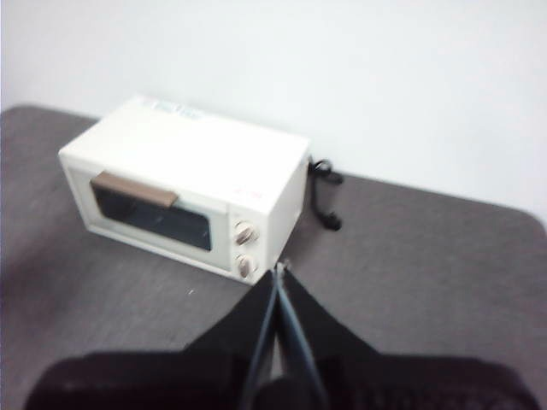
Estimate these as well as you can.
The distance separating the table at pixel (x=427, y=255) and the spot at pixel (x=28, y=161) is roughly 91 cm.
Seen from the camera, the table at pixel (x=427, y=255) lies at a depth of 78 cm.
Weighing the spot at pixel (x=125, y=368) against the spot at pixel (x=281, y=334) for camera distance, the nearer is the spot at pixel (x=125, y=368).
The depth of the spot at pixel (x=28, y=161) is 90 cm.
